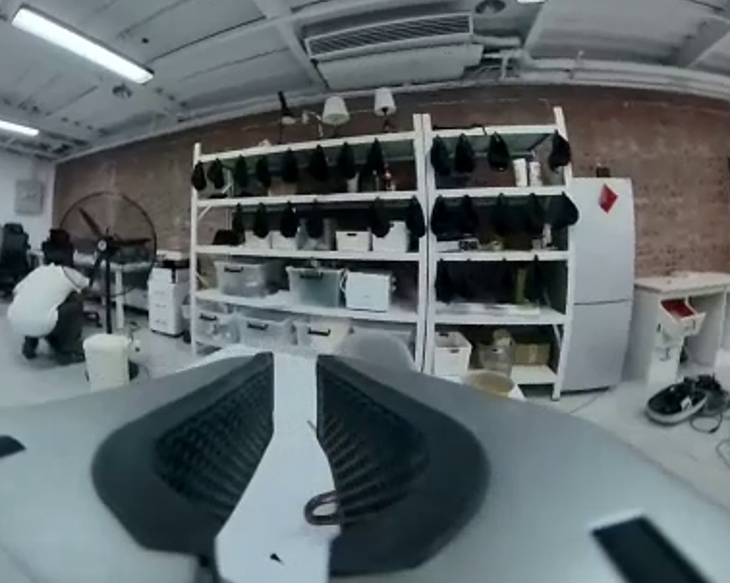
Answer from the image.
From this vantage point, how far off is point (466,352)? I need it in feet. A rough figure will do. 7
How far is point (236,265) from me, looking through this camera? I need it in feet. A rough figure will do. 8
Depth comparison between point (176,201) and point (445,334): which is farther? point (176,201)
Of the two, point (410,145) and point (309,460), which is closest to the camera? point (309,460)
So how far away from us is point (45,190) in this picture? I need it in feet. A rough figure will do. 12
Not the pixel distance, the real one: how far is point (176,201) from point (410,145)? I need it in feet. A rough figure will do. 10
